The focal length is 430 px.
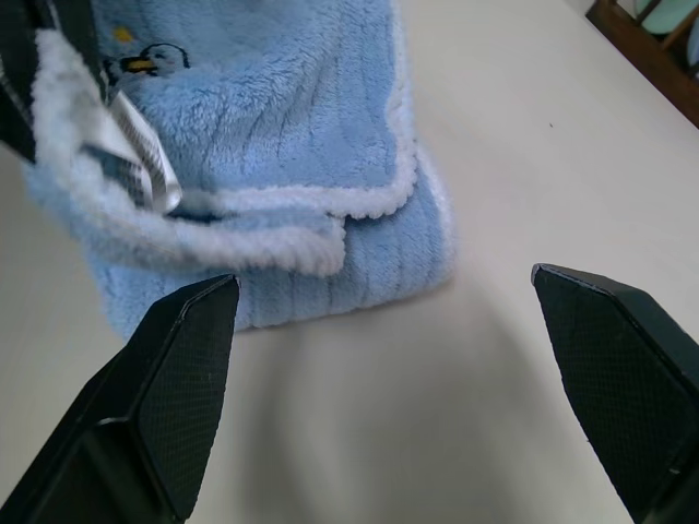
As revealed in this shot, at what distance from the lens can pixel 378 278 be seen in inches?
5.59

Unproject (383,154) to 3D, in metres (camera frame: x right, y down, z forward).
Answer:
(0.014, -0.037, 0.147)

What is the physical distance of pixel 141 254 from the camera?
0.261ft

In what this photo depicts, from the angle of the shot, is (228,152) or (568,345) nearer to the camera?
(568,345)

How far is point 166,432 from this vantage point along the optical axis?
6.3 cm

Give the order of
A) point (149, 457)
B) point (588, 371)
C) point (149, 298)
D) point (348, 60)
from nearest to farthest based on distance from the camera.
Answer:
point (149, 457)
point (588, 371)
point (149, 298)
point (348, 60)

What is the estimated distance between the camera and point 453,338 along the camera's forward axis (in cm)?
15.7

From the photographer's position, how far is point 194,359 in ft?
0.239

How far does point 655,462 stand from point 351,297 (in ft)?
0.300

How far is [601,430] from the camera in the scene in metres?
0.076

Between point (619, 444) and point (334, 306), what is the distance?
0.087m

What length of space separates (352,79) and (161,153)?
86 millimetres

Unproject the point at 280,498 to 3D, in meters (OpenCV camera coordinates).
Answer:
(-0.017, 0.065, 0.118)

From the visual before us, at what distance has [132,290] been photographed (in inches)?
4.37

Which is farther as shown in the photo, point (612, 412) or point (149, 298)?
point (149, 298)

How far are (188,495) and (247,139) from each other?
0.327ft

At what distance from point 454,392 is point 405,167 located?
3.07 inches

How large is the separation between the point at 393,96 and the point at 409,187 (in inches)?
1.33

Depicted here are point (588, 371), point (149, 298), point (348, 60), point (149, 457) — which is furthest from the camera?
point (348, 60)

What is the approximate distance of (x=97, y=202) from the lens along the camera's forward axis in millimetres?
70

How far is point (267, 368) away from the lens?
0.136m

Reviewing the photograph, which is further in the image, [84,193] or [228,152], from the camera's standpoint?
[228,152]

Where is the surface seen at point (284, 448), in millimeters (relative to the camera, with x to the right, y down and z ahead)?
(-17, 55, 125)
